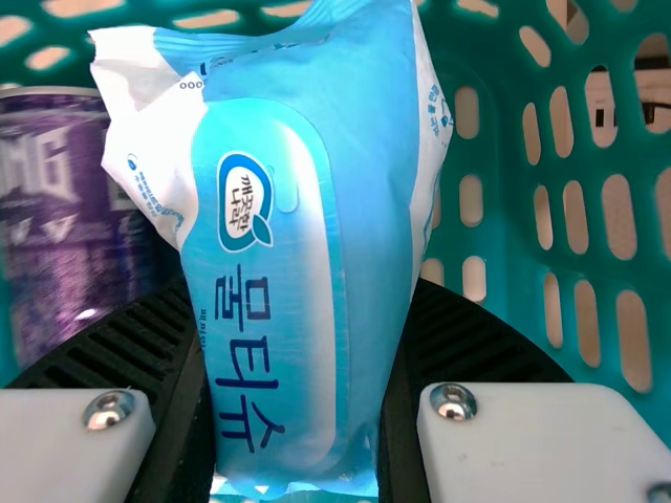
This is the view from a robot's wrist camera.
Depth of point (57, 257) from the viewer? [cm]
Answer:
13.8
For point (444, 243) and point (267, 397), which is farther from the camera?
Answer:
point (444, 243)
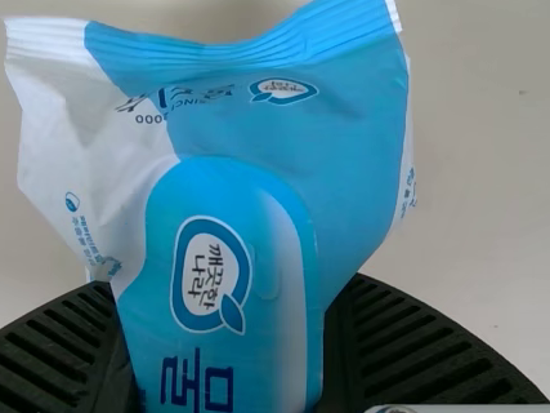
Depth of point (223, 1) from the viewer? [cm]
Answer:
16.4
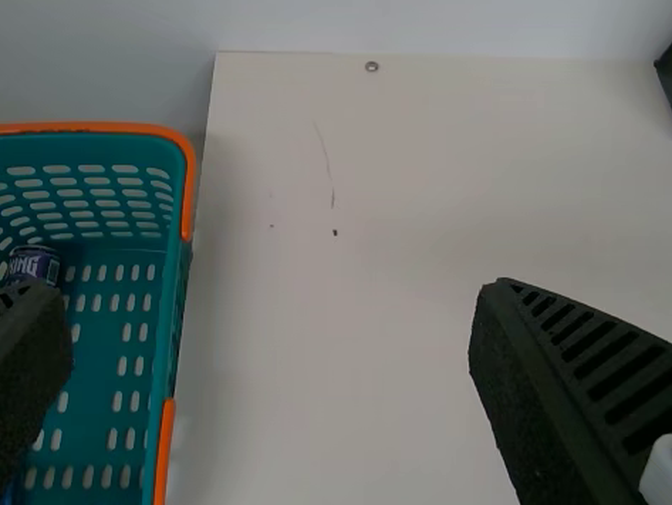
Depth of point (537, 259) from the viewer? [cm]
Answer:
50.2
